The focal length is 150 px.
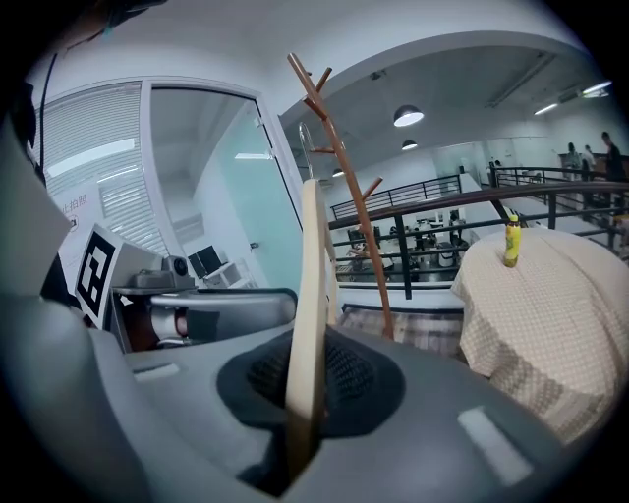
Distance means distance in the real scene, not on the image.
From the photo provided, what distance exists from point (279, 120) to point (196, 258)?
2707mm

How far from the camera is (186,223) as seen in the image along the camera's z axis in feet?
9.176

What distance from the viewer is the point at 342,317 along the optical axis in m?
1.546

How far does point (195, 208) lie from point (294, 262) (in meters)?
3.238

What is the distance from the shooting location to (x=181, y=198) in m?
2.700

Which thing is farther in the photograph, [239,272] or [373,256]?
[239,272]

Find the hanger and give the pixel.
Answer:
(310,285)

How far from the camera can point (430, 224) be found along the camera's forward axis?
6.668 metres

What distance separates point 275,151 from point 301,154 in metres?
4.362

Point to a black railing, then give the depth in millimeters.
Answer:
(433,204), 891 millimeters

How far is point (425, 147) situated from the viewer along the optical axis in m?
4.418

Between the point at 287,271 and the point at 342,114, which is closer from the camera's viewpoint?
the point at 287,271

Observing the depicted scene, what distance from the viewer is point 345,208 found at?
703.3 centimetres

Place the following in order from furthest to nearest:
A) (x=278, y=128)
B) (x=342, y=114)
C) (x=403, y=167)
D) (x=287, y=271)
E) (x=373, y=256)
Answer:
1. (x=403, y=167)
2. (x=342, y=114)
3. (x=287, y=271)
4. (x=278, y=128)
5. (x=373, y=256)

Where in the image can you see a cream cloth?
(542, 314)

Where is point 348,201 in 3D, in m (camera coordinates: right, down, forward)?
(1.570, -2.262, 6.755)

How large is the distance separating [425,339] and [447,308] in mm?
357

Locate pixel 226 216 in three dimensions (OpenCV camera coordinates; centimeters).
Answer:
(-135.3, -50.7, 205.5)

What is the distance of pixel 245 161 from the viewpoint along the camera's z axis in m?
1.373

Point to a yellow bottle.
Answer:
(510, 241)

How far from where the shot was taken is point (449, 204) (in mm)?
829
